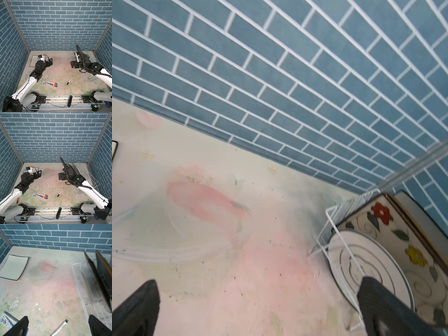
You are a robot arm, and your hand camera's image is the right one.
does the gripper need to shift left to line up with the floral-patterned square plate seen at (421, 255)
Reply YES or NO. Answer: NO
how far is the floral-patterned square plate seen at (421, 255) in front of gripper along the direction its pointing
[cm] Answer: 18 cm
